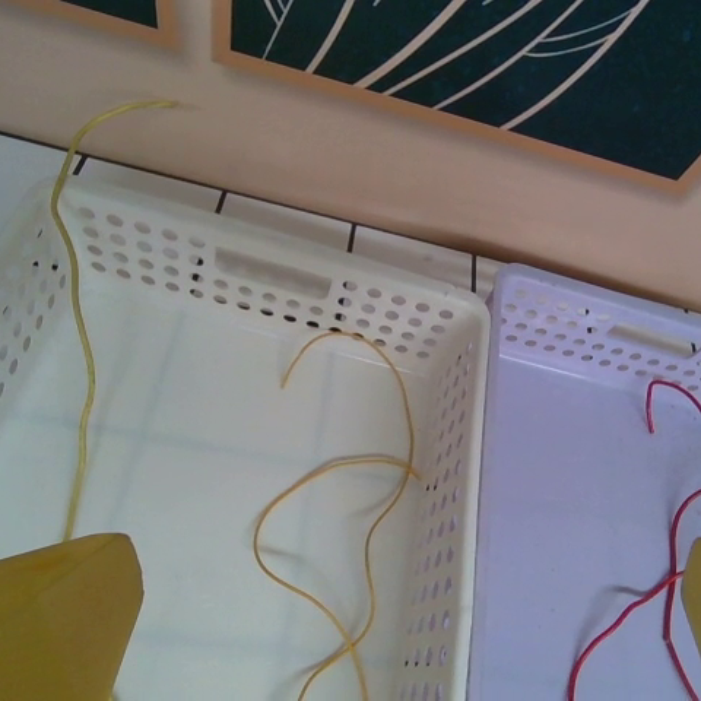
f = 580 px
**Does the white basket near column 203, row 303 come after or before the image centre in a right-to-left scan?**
after

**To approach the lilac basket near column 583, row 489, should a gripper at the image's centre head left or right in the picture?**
right

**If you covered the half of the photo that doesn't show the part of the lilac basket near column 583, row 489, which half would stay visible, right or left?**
right

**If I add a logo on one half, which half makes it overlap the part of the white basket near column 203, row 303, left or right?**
left

